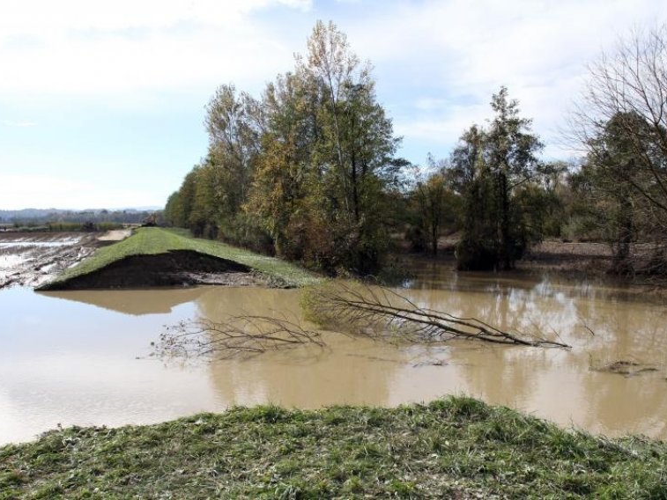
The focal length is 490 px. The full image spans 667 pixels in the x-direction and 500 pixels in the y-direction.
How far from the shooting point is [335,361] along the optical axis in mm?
10211

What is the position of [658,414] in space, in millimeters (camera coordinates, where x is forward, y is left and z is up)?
(7442, -4923, -2488)

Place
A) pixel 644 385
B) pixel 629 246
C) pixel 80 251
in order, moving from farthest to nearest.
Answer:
pixel 80 251 > pixel 629 246 > pixel 644 385

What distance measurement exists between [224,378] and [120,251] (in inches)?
720

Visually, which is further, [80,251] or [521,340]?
[80,251]

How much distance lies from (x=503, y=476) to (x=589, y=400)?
14.2ft

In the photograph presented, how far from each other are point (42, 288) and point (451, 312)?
1615 centimetres

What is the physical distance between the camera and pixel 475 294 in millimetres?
20089

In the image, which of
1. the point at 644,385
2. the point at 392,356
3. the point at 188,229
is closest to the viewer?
the point at 644,385

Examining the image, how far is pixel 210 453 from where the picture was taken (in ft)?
17.2

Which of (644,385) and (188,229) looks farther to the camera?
(188,229)

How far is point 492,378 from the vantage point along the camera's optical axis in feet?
30.3

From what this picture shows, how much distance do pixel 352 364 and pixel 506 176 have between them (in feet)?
69.8

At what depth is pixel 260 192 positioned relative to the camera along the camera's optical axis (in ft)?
95.6

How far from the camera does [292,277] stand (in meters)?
21.7

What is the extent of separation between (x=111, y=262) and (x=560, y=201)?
2428 cm

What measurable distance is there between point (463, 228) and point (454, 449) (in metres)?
25.0

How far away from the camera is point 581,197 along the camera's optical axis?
62.2 feet

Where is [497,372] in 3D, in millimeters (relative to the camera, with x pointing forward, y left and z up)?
(9521, -3174, -2380)

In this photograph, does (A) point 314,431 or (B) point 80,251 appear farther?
(B) point 80,251

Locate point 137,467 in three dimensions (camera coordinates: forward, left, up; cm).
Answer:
(494, 196, -219)

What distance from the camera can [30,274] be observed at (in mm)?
24731

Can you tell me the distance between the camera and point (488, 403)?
7850mm
